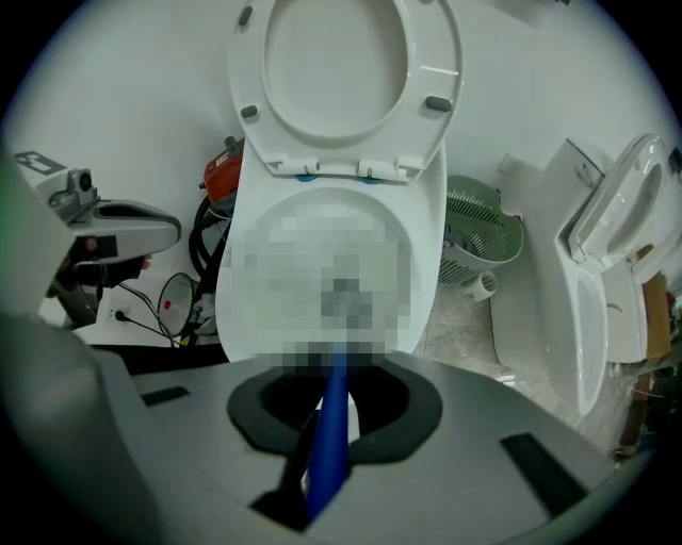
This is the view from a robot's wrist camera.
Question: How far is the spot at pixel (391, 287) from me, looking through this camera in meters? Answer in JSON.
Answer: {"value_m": 0.302}

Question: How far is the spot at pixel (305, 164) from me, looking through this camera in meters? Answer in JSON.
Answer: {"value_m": 0.286}

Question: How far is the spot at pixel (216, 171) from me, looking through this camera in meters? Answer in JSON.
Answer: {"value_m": 0.393}

